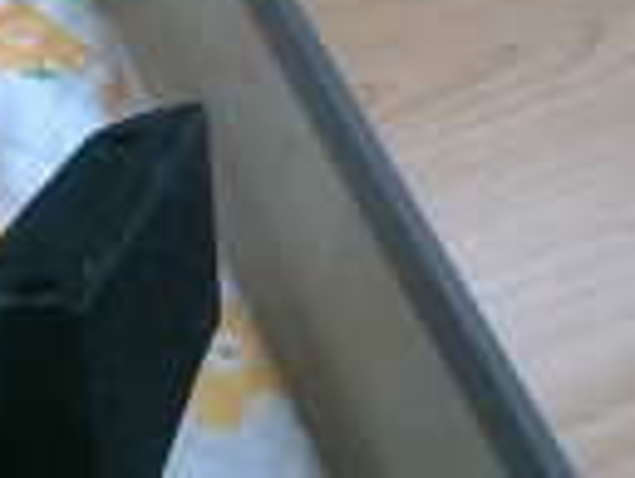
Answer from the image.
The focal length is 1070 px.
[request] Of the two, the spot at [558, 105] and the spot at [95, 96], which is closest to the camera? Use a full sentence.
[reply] Of the spot at [95, 96] and the spot at [558, 105], the one nearer the lens is the spot at [95, 96].
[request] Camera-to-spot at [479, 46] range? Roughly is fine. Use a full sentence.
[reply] The spot at [479, 46] is at a depth of 13 inches.
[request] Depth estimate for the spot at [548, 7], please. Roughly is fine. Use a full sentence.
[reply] The distance between the lens and the spot at [548, 7] is 13 inches.
